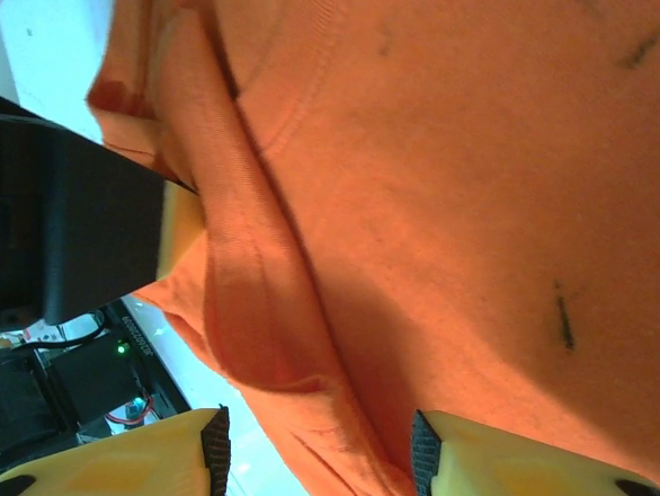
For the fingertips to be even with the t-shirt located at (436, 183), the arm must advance 0.024 m.
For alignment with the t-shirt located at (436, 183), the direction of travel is right.
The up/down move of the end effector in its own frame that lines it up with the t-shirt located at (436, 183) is 0.047 m up.
